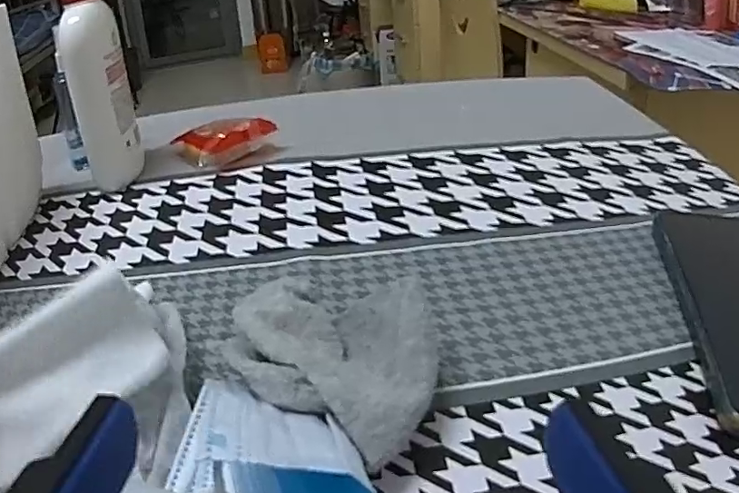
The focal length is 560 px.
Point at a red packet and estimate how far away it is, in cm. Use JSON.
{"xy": [223, 140], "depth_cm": 40.4}
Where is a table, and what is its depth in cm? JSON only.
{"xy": [430, 103], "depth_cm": 49.9}
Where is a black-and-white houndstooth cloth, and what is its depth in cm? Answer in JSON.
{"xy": [430, 194], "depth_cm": 35.5}
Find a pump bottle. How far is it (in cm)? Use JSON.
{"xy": [99, 94], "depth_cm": 36.2}
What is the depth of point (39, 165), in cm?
38.6
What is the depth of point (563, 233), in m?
0.31
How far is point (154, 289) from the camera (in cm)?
29.3
